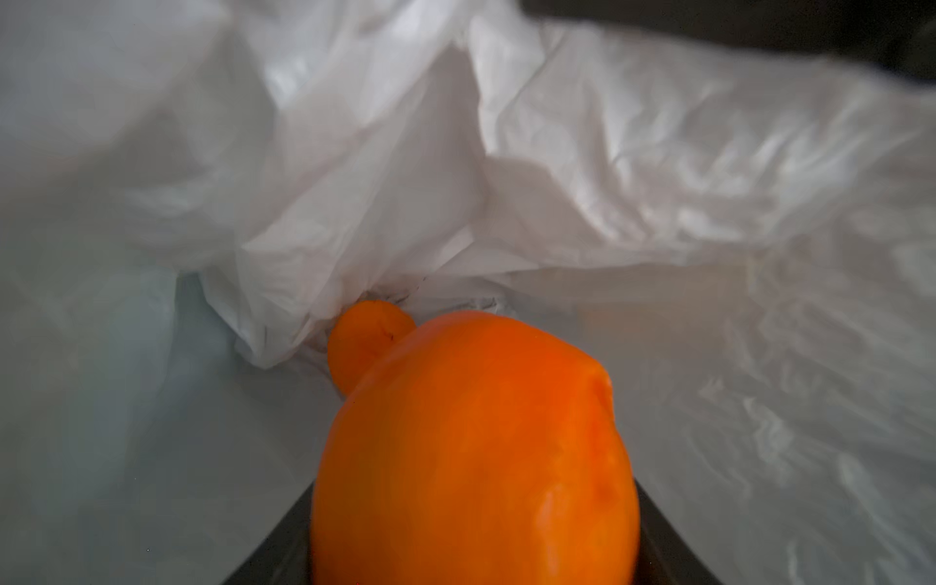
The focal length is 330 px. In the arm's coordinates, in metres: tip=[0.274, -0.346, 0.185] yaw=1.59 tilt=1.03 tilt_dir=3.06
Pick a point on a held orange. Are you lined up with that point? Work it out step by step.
Held orange: at (470, 444)
Going straight down, the gripper lands at: (471, 471)
Offset right in the image ≈ -0.008 m
Offset up in the image ≈ 0.002 m
Image right, in the arm's axes = (cos(yaw), sin(yaw)) = (cos(1.59), sin(1.59)) = (-0.019, 1.000)
Image up, in the arm's axes = (-sin(yaw), cos(yaw)) = (-1.000, -0.019)
Move = offset right × image right + offset up × image up = -0.008 × (-0.019, 1.000) + 0.002 × (-1.000, -0.019) = (-0.002, -0.008) m
New position = tip + move = (0.274, -0.346) + (-0.002, -0.008) = (0.272, -0.354) m
Distance to move = √((-0.002)² + (-0.008)²) = 0.008 m
Lined up (within 0.02 m)? 0.008 < 0.02, so yes
